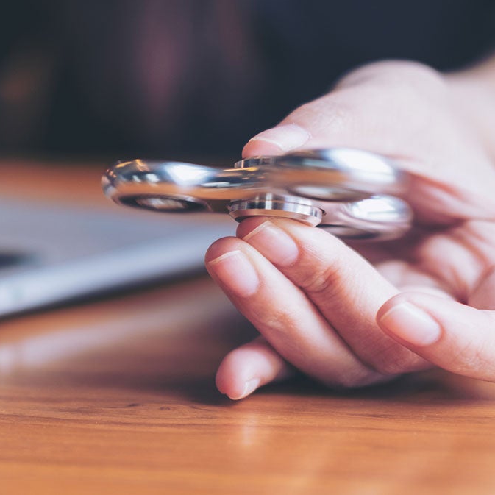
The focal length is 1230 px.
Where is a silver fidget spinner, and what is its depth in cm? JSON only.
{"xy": [274, 188], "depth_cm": 34.2}
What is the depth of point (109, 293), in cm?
54.7
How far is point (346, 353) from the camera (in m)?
0.395
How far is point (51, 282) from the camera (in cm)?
50.4
